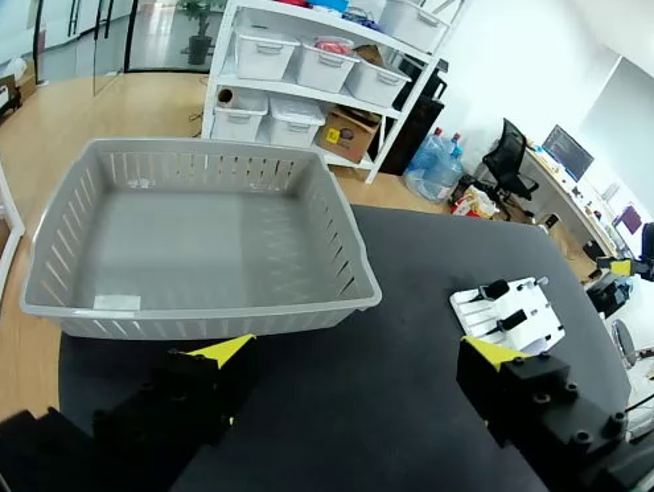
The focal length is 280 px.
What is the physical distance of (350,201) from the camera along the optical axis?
5.699 ft

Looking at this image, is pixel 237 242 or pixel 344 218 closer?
pixel 344 218

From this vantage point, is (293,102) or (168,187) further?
(293,102)

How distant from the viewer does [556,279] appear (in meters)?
0.554

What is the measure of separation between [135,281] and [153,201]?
12.4 centimetres

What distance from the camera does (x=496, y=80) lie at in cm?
181.6

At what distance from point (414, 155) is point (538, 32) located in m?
1.805

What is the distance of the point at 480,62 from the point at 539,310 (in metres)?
2.249

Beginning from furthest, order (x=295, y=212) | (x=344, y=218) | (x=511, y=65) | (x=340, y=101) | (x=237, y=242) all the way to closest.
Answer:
(x=511, y=65) → (x=340, y=101) → (x=295, y=212) → (x=237, y=242) → (x=344, y=218)

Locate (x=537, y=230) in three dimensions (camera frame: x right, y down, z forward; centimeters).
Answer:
(67.1, -4.5, 70.9)

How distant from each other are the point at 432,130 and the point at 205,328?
246.4 centimetres

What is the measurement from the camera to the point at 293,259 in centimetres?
35.3

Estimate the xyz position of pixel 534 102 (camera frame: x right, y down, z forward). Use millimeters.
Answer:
(2098, -1490, 1990)

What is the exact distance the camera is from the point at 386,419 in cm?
24.5

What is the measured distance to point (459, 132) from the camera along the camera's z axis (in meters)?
2.262

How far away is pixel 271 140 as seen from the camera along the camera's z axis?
1546 millimetres

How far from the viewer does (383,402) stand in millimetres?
258
